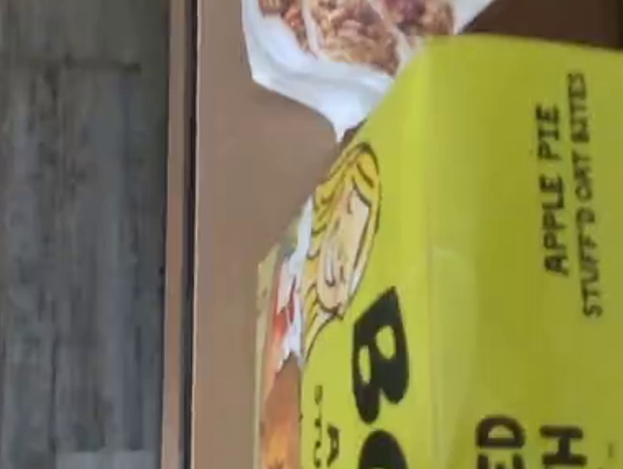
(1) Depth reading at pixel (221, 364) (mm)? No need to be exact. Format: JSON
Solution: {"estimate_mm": 293}
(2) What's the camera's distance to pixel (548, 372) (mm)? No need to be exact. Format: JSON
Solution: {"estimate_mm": 147}
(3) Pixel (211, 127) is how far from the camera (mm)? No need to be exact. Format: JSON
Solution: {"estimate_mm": 316}
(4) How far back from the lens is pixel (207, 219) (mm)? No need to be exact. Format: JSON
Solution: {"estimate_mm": 306}
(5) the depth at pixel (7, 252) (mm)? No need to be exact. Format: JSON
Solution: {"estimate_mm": 1021}
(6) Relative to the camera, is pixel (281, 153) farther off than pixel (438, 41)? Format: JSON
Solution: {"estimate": true}
